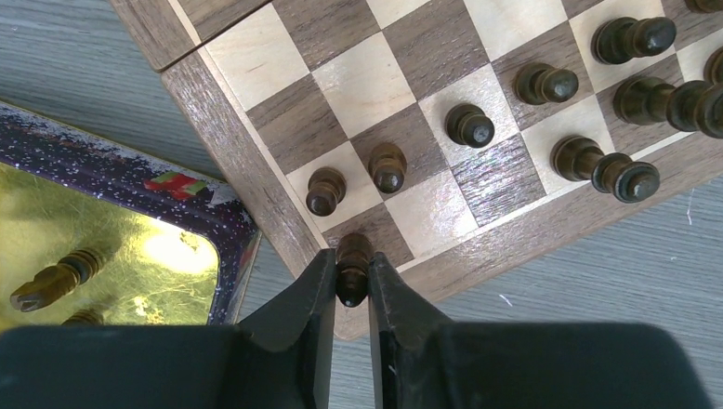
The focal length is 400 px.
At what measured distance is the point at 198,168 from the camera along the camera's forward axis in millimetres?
194

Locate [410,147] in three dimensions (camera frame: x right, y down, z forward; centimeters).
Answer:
(2.0, -2.3, 16.2)

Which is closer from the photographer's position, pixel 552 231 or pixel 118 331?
pixel 118 331

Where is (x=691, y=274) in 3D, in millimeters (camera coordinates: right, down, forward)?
(168, 36, 202)

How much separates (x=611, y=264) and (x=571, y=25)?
121 mm

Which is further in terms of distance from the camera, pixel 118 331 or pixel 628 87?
pixel 628 87

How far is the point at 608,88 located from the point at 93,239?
0.794ft

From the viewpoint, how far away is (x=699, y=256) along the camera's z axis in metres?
0.199

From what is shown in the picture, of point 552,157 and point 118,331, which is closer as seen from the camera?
point 118,331

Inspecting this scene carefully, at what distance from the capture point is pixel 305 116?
160 millimetres

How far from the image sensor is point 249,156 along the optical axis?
16.5 cm

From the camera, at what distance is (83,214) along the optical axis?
195 mm

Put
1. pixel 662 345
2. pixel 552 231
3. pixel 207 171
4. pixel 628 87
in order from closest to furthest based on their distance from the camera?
pixel 662 345
pixel 628 87
pixel 552 231
pixel 207 171

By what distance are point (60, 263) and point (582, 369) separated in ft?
0.753

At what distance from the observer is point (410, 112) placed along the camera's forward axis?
0.518 feet

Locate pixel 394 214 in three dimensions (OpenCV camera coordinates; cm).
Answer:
(1.4, 0.4, 17.1)

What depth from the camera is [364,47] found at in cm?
15.1

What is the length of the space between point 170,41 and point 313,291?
11.6cm

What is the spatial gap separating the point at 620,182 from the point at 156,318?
22.2 cm

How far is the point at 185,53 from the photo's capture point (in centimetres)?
15.4

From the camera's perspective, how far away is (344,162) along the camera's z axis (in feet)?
0.540

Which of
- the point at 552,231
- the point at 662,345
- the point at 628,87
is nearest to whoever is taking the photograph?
the point at 662,345

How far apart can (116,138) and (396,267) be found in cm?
14.6
